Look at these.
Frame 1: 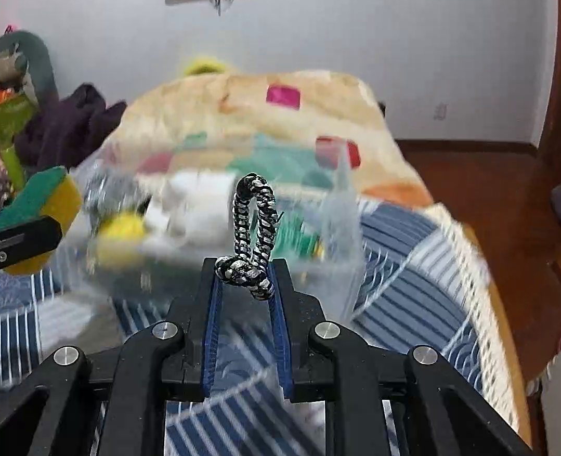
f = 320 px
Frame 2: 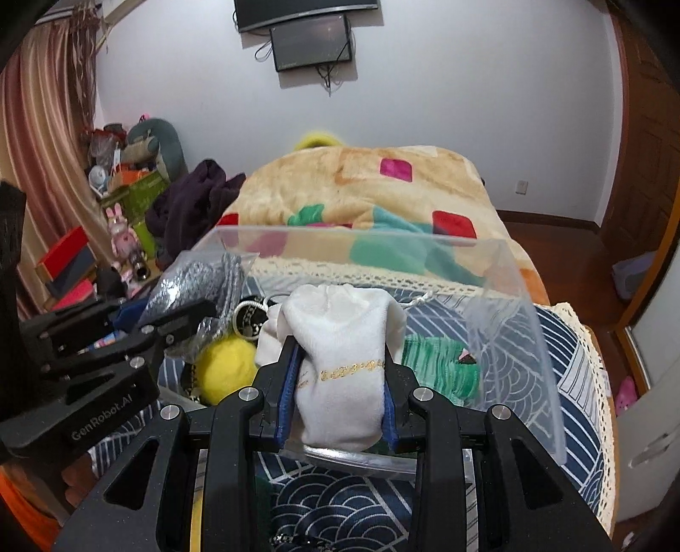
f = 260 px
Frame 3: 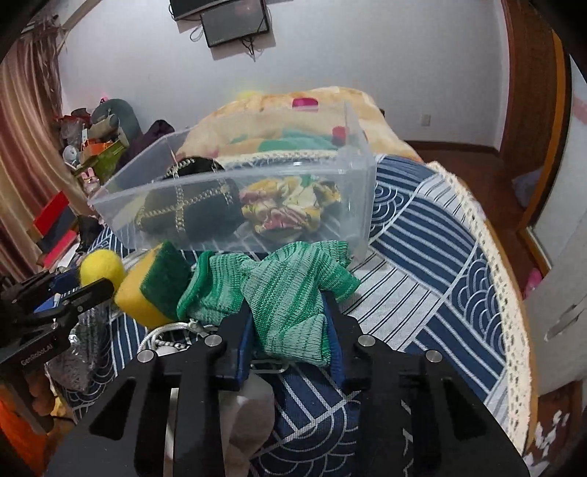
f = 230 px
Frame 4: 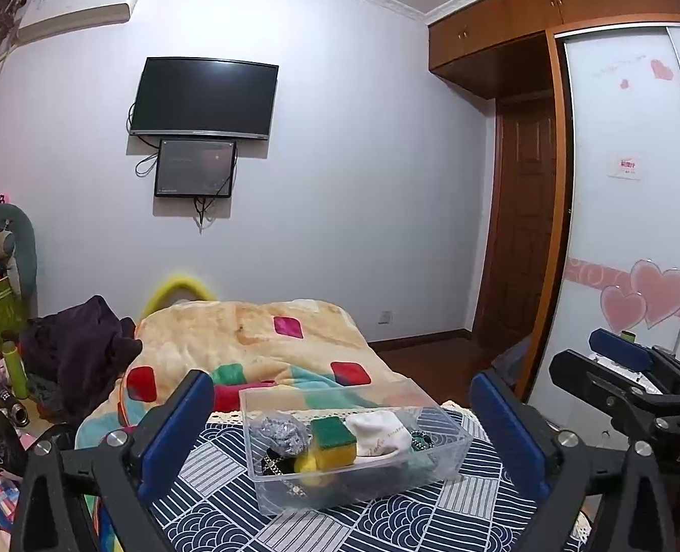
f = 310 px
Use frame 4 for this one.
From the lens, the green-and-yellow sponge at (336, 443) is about 259 millimetres away.
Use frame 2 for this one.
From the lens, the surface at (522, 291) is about 127 millimetres away.
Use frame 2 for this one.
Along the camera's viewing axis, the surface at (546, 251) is 1194 millimetres out.
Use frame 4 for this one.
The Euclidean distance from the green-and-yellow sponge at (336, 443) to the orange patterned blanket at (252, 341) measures 580 millimetres.
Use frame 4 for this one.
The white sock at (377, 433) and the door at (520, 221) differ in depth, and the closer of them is the white sock.
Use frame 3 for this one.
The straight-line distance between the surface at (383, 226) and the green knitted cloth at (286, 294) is 111 millimetres.
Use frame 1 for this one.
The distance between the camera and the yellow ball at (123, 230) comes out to 225 millimetres.
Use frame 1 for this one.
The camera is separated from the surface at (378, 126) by 720 millimetres.
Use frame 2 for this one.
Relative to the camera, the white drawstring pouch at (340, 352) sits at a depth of 93 millimetres.
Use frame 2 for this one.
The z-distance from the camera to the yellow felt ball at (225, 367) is 138 millimetres.
